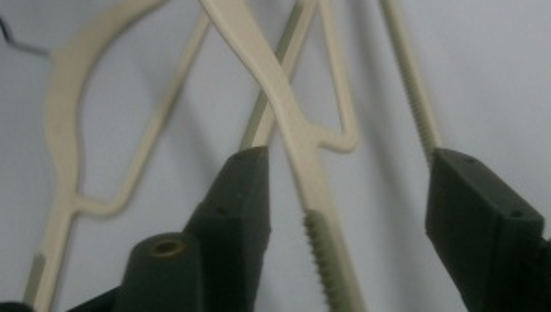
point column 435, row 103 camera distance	22.2cm
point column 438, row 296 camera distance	18.4cm
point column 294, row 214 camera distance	20.2cm
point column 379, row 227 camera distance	19.7cm
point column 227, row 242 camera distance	7.3cm
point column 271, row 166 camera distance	21.1cm
